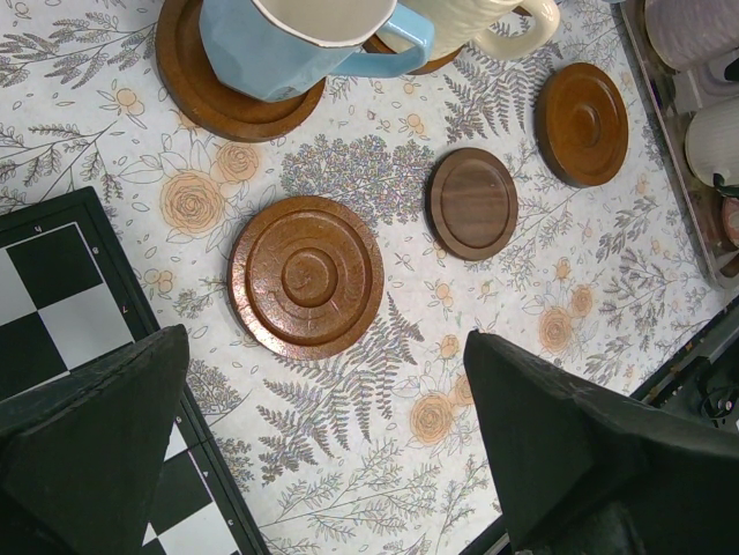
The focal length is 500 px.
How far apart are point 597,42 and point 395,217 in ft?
0.928

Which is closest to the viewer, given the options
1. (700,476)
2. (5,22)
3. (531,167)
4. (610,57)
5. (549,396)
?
(700,476)

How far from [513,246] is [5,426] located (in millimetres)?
403

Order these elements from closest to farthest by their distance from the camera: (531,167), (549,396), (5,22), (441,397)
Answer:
1. (549,396)
2. (5,22)
3. (441,397)
4. (531,167)

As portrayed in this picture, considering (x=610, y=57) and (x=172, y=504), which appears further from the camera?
(x=610, y=57)

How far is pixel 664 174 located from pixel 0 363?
1.928ft

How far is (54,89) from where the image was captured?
0.267 m

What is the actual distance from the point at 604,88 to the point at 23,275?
1.591ft

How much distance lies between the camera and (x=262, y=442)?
1.064 feet

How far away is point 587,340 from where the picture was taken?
472mm

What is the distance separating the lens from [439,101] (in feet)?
1.291

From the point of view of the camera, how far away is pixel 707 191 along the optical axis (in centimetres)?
55.5

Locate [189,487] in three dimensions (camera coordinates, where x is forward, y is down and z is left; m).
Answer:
(0.281, 0.123, 0.105)

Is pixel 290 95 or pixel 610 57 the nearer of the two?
pixel 290 95

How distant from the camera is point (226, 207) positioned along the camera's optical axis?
1.029 feet

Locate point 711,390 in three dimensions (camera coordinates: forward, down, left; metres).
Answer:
(0.550, 0.120, -0.364)

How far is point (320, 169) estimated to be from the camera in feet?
1.131

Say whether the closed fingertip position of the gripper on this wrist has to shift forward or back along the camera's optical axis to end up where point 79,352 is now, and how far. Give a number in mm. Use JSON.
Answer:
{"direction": "forward", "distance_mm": 106}

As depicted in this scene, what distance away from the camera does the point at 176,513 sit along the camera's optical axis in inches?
10.91

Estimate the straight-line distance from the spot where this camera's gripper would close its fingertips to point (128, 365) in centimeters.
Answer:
6.0

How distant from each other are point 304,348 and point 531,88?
0.986 ft

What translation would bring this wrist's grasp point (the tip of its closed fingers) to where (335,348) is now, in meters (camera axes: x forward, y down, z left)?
(0.191, 0.028, 0.011)

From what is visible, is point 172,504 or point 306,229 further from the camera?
point 306,229

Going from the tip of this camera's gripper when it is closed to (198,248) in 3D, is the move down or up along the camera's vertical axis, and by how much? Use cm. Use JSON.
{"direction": "up", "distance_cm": 3.9}

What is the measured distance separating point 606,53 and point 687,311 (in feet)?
0.915

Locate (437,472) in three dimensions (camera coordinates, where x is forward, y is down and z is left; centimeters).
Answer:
(39.1, 15.3, -5.2)

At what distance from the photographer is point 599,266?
1.579ft
